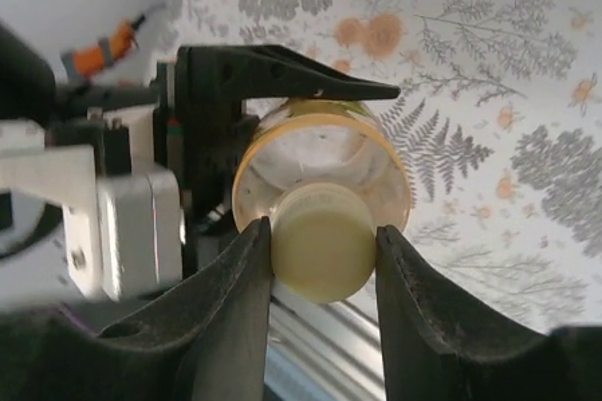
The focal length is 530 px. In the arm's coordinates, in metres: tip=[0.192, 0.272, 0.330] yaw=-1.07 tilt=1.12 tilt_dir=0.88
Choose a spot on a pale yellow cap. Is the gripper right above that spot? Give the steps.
Pale yellow cap: at (322, 243)
Where the gripper would land: (324, 232)
Error right in the image ≈ 0.005 m
Error up in the image ≈ -0.003 m
Image right, in the arm's axes = (cos(yaw), sin(yaw)) = (cos(-1.07), sin(-1.07)) = (0.480, -0.877)
Image up, in the arm's axes = (-sin(yaw), cos(yaw)) = (0.877, 0.480)
Move = error right × image right + error up × image up = 0.005 × (0.480, -0.877) + (-0.003) × (0.877, 0.480) = (0.000, -0.006) m
Goal = tip + move = (0.192, 0.272) + (0.000, -0.006) = (0.192, 0.266) m
Length of the move = √(0.000² + (-0.006)²) = 0.006 m
Lined up (within 0.02 m)? 0.006 < 0.02, so yes
